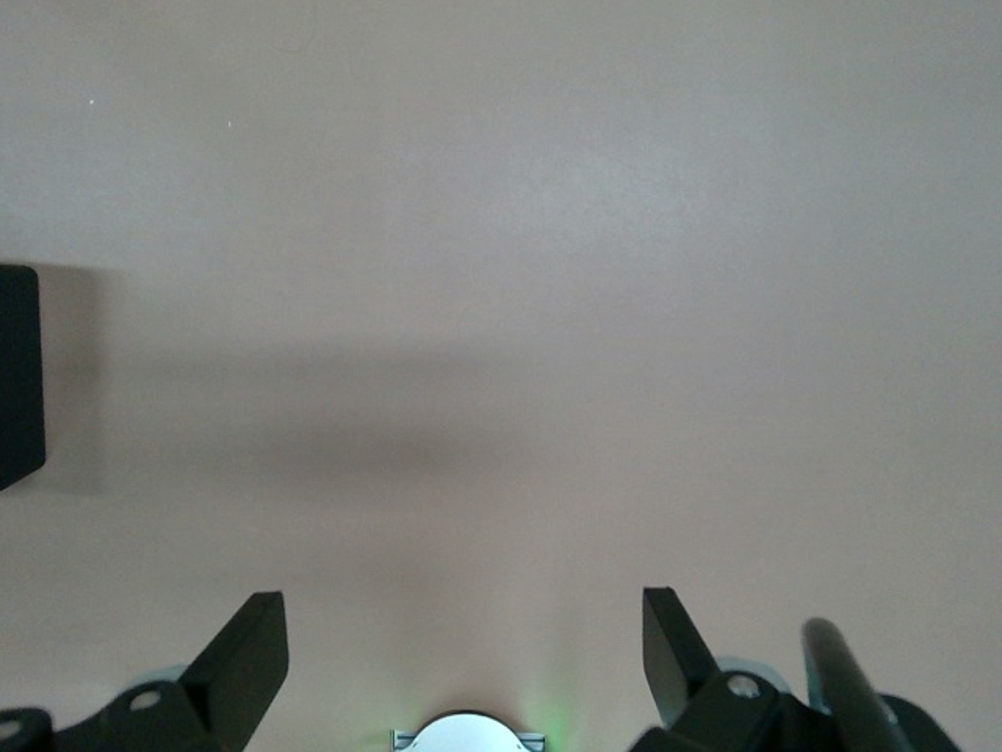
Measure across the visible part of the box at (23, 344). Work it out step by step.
Physical span ≈ 22.2 cm
Edges: (23, 265), (23, 478)
Span in pixels = 478 − 265 = 213 px
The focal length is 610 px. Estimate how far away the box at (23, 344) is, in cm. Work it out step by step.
Distance from the camera = focal length × physical span ÷ span in pixels = 610 × 22.2 ÷ 213 = 63.6 cm
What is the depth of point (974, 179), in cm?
60.0
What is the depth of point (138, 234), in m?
0.619
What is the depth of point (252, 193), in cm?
61.1
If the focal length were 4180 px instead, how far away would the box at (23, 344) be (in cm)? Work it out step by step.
Distance from the camera = focal length × physical span ÷ span in pixels = 4180 × 22.2 ÷ 213 = 435.7 cm
